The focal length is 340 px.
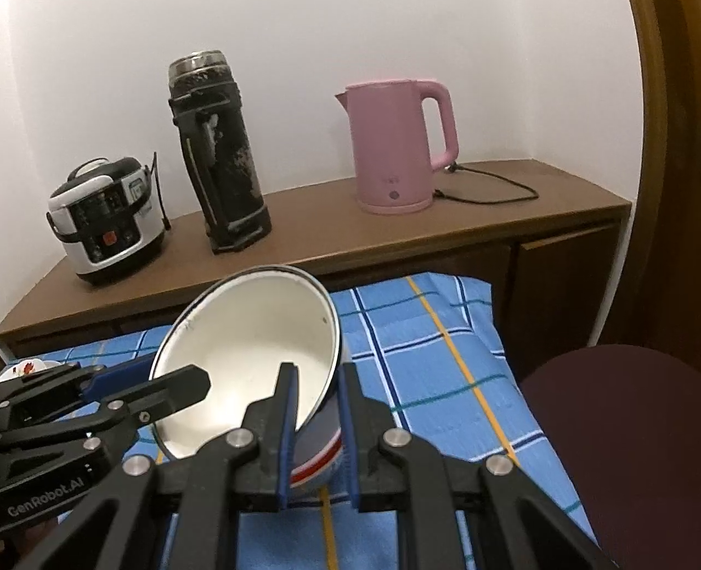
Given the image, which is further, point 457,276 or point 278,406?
point 457,276

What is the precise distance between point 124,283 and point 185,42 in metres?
0.58

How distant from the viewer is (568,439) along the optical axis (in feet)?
1.17

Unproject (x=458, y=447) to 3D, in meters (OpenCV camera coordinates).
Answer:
(0.096, 0.138, 0.253)

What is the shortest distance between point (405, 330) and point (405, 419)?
122 millimetres

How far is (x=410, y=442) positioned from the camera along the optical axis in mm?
77

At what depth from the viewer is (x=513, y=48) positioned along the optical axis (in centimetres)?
69.7

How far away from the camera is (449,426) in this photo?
0.27 meters

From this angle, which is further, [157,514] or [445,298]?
[445,298]

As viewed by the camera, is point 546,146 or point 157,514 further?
point 546,146

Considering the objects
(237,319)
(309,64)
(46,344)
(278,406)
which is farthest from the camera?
(309,64)

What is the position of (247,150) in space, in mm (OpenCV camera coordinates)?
(-163, -220, 498)

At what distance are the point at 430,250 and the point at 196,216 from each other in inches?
22.27

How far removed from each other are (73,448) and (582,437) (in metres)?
0.53

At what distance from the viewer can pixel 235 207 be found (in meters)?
0.50

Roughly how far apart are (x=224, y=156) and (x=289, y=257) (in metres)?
0.19

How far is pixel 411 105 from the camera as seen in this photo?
49.7 cm

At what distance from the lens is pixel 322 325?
0.16m

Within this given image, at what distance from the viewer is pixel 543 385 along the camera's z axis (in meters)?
0.45

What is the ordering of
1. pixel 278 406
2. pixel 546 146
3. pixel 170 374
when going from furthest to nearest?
pixel 546 146 → pixel 170 374 → pixel 278 406

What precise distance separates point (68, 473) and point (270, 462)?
6.8 centimetres

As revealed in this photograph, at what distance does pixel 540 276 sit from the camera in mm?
558

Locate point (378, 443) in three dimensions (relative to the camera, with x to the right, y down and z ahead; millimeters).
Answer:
(8, 40, 78)
